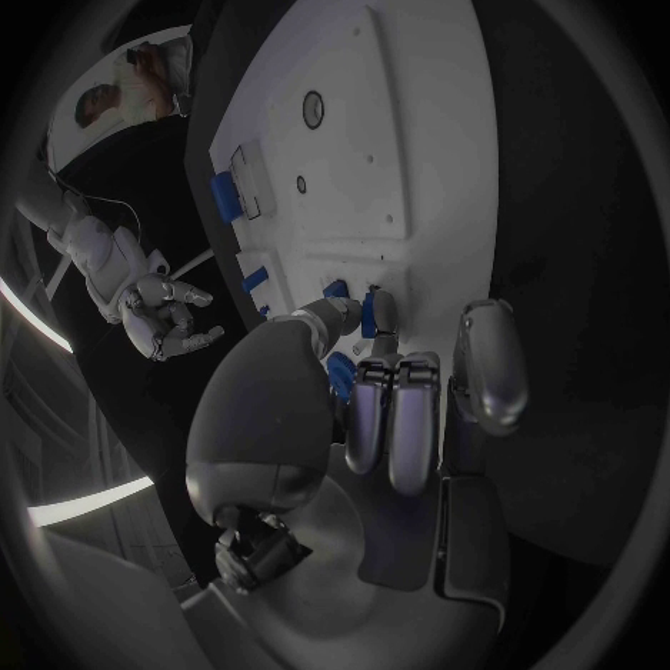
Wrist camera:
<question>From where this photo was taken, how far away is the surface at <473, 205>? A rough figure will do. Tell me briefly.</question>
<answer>Its depth is about 8 cm.</answer>
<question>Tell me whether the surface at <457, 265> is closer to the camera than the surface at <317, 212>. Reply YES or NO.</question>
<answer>YES</answer>
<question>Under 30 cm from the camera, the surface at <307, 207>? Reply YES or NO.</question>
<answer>YES</answer>
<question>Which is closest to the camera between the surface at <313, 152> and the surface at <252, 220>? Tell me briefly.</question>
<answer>Pretty sure it's the surface at <313, 152>.</answer>
